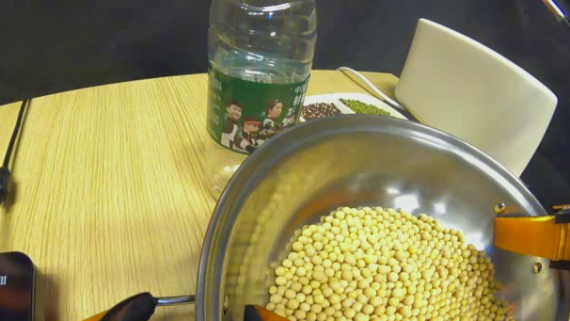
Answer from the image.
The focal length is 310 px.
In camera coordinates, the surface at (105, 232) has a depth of 17.6 centimeters.
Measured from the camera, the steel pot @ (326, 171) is 20.5 centimeters away.
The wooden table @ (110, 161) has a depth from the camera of 23.3 centimeters.
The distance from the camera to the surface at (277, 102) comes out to 17.7 centimeters.
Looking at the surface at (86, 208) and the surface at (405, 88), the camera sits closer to the surface at (86, 208).
